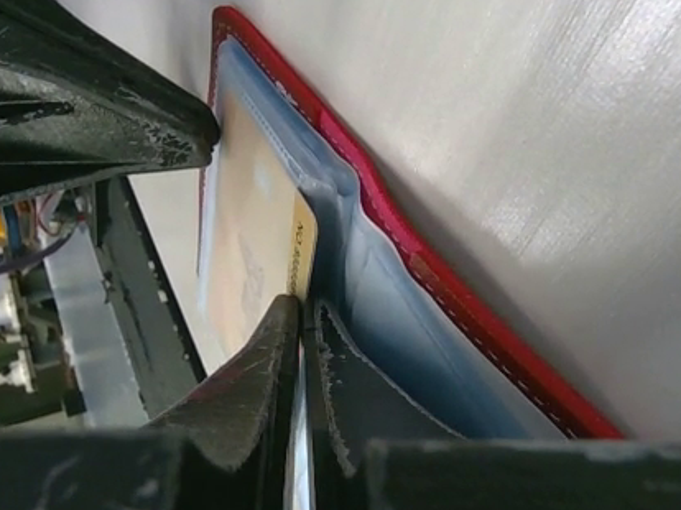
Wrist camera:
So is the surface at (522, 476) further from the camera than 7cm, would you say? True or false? False
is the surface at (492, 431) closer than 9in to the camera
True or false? True
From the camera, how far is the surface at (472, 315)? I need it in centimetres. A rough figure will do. Its depth is about 10cm.
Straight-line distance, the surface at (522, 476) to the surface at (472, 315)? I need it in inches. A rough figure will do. They're about 3in apart.
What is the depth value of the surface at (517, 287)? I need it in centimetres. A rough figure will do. Its depth is about 10cm.
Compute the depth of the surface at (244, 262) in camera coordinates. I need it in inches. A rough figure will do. Looks like 7in.
